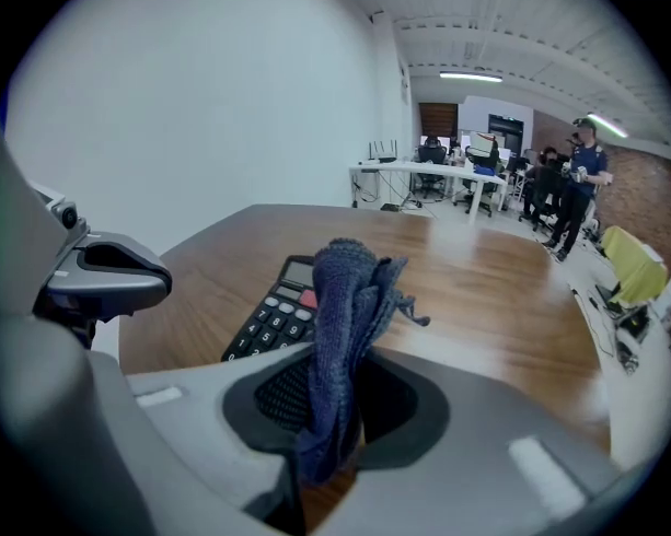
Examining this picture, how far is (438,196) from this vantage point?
8.770ft

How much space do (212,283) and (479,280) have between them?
0.43m

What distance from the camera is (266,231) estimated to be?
0.42m

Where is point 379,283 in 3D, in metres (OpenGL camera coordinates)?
(0.023, -0.009, -0.086)

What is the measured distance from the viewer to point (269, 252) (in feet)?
1.06

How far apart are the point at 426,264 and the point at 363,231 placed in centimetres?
15.7

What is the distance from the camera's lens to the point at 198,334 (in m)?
0.17

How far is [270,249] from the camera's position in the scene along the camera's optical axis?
1.081ft

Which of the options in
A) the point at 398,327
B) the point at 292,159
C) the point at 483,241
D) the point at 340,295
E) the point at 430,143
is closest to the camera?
the point at 340,295

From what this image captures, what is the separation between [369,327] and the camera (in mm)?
77

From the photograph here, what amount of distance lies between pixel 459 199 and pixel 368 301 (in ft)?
11.23

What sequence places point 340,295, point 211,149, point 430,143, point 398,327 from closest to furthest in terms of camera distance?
point 340,295
point 398,327
point 211,149
point 430,143

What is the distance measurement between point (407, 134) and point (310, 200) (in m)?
2.10

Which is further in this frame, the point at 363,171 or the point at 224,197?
the point at 363,171

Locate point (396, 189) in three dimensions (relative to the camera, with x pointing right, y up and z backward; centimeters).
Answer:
(86.0, 109.9, -209.4)

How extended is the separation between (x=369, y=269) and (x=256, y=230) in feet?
1.43

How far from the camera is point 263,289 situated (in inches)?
9.25

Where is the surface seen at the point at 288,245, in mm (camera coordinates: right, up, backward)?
(-98, 47, -336)

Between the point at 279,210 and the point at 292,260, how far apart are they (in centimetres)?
44.5

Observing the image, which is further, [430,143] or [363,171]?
[430,143]

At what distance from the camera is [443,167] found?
3.679 ft

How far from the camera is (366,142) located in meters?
1.39

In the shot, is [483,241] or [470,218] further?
[470,218]
